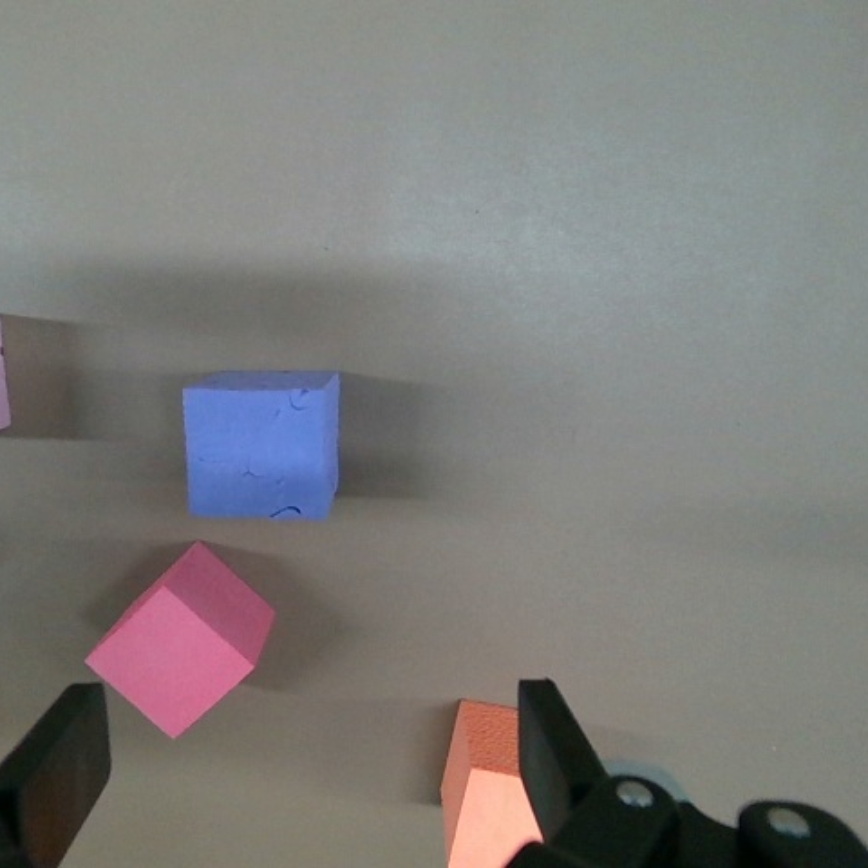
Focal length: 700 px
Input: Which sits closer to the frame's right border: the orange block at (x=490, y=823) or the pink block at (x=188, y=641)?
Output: The orange block
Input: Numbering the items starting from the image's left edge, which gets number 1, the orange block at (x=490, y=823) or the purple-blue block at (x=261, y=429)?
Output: The purple-blue block
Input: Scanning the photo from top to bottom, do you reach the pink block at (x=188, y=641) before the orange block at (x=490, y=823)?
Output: Yes
